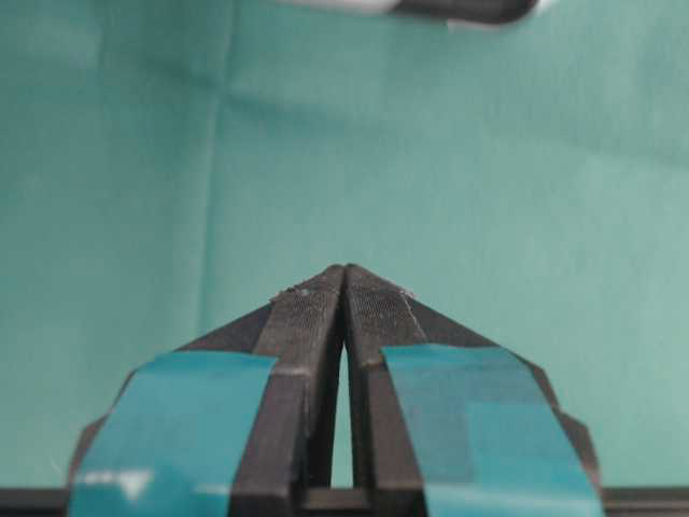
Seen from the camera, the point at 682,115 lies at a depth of 27cm.
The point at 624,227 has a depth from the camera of 28cm.
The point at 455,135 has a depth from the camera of 28cm.
